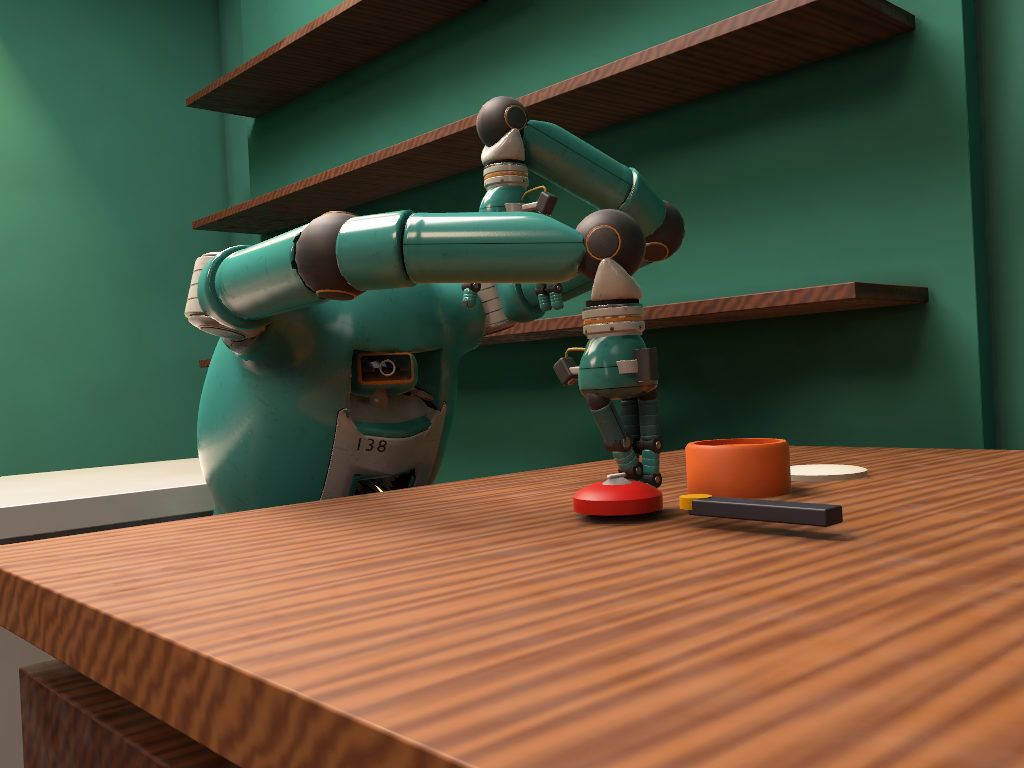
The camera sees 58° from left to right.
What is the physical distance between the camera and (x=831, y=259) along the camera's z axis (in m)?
1.652

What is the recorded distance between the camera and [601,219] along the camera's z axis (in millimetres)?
877

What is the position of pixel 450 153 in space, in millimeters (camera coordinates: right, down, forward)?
(-146, -545, 2191)

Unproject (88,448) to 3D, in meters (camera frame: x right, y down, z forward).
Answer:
(-1.432, 0.218, 3.131)

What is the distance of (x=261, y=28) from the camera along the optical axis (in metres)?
3.134

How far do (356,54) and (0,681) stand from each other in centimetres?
186.4

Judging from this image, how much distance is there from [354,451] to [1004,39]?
4.004 ft

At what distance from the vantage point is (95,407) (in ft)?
10.338

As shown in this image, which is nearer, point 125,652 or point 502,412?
point 125,652

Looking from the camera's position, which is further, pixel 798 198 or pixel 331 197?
pixel 331 197

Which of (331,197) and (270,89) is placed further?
(270,89)

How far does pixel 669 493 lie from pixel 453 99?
1.656 metres

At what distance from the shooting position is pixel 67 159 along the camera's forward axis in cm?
311.5

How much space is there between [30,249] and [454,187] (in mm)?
1552

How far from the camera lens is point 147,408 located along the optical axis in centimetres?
327.0

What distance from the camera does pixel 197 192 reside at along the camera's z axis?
3.420 meters

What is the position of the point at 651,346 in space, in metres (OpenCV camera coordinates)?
(0.295, -0.079, 1.958)

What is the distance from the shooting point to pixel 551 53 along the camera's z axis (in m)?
2.141

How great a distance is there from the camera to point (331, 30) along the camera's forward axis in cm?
243.6

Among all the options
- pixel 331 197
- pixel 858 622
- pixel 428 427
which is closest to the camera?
pixel 858 622

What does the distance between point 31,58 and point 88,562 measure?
112.72 inches

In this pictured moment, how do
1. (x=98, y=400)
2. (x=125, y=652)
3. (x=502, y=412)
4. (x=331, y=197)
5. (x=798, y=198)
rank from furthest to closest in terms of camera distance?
(x=98, y=400) > (x=331, y=197) > (x=502, y=412) > (x=798, y=198) > (x=125, y=652)

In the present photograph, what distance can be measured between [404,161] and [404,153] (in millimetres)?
77
